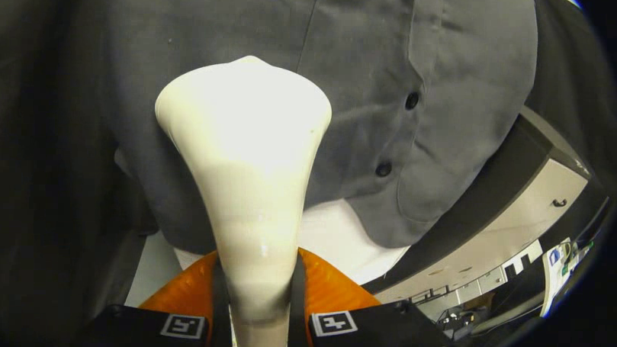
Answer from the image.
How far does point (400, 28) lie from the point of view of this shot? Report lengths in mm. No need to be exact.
about 149 mm
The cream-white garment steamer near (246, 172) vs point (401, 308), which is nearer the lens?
point (401, 308)
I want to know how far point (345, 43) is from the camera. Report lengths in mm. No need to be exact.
about 151 mm
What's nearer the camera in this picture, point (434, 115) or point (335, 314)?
point (335, 314)
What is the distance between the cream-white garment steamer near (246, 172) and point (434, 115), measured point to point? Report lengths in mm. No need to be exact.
about 188 mm
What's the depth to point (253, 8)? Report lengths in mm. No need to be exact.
about 121 mm
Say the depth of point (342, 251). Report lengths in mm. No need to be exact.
about 317 mm
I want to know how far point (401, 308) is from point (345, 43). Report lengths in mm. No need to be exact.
about 177 mm
